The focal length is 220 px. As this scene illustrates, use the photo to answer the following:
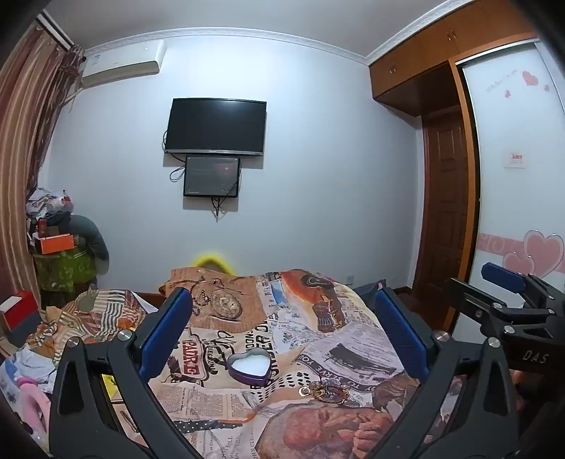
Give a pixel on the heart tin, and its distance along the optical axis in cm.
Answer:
(248, 364), 41.3 cm

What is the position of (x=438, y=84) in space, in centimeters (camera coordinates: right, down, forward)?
(126.8, -116.3, 113.3)

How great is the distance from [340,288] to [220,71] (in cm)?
177.6

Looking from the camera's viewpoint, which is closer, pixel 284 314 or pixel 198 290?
pixel 284 314

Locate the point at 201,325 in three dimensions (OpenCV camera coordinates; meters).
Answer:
(-0.269, 0.325, 0.629)

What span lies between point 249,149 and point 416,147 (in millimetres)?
1823

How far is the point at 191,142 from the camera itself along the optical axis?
1.35 meters

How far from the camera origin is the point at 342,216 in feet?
5.93

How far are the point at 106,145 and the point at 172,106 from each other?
2.116 feet

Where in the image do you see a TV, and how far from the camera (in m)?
(216, 126), 1.383 m

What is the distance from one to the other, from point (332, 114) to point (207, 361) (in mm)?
1898

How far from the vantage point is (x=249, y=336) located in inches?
20.72

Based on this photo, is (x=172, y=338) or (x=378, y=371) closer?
(x=172, y=338)

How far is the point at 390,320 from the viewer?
0.09 meters

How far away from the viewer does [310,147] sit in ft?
5.45

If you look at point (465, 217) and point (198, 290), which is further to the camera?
point (465, 217)

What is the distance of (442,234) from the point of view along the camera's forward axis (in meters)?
1.69

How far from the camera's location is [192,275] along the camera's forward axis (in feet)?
2.62

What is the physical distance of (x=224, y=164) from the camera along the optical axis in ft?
4.71

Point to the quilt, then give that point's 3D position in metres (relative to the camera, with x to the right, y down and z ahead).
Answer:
[318, 339], at (0.091, 0.291, 0.506)

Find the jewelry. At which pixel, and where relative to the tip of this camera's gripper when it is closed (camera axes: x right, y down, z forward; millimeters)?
(323, 390), offset (74, 264, 179)
